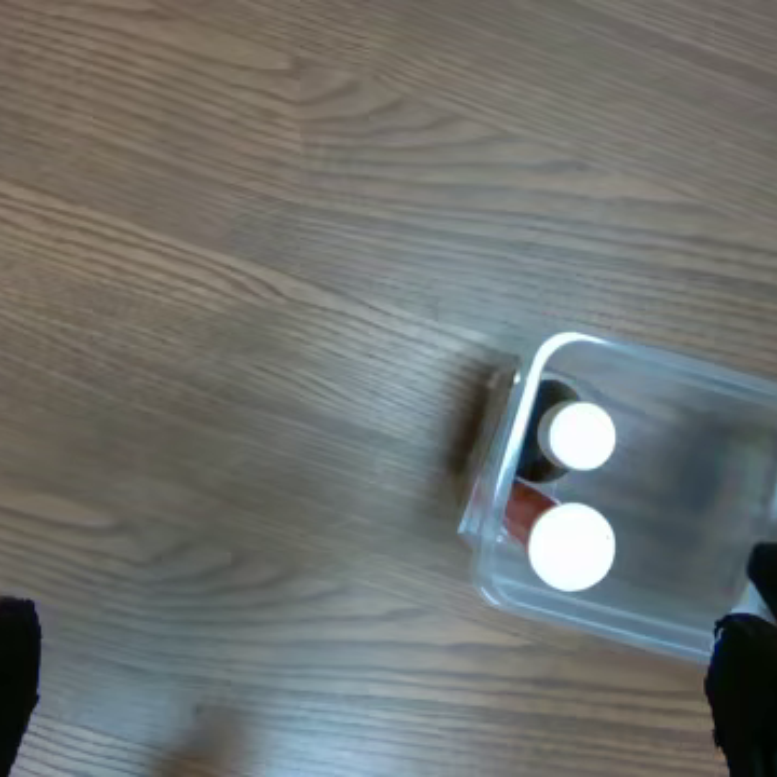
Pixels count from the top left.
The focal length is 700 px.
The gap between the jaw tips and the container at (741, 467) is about 405 millimeters.
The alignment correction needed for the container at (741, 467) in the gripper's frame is 226 millimeters to the right and 160 millimeters down.
